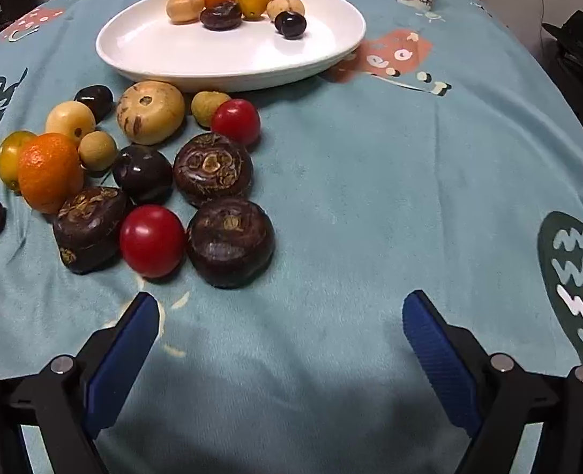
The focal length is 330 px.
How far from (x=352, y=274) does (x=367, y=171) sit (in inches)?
2.71

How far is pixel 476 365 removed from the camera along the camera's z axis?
2.80 inches

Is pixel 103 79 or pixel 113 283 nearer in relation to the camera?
pixel 113 283

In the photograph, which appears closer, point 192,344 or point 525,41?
point 192,344

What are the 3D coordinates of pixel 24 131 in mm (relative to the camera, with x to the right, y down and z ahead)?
(-179, -66, 159)

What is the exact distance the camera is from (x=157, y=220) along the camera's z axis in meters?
0.138

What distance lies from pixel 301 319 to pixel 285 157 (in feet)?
0.322

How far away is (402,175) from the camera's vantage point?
188mm

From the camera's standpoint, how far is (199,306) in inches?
5.59

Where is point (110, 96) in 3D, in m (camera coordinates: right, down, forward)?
(-0.139, -0.104, 0.208)

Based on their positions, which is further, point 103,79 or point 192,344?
point 103,79

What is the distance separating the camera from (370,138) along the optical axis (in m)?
0.204

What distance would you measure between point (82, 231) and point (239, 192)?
8.2cm

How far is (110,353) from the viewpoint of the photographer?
0.075 m

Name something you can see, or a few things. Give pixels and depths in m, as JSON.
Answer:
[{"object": "white plate", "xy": [159, 53], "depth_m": 0.253}]

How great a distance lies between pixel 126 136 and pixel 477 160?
0.236 meters

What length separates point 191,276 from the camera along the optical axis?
150 mm

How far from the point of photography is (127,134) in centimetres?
18.1
